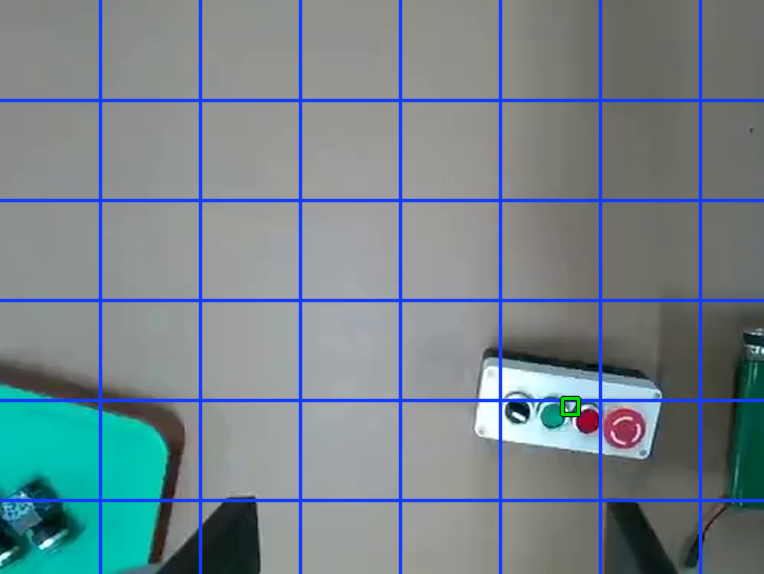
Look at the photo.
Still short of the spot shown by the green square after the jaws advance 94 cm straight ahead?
no

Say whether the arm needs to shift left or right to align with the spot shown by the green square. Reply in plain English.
Easy: right.

